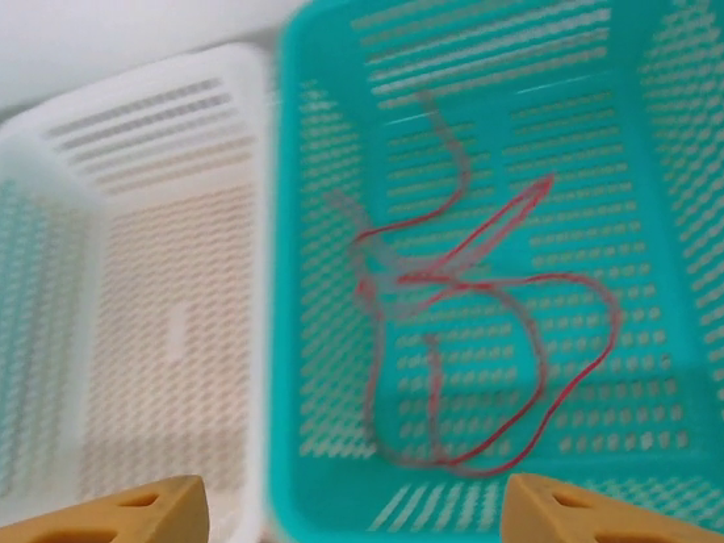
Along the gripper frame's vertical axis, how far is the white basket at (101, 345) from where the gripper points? The gripper should go 15.6 centimeters down.
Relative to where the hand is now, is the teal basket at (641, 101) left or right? Looks like right.
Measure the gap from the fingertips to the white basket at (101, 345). Around 41.8 centimeters, I'd say.
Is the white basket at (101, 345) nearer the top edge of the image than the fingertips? Yes.
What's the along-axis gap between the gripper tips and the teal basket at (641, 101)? Around 31.5 centimeters to go.
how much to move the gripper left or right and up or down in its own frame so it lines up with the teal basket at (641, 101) The gripper should go 19.5 centimeters right and 4.3 centimeters up.
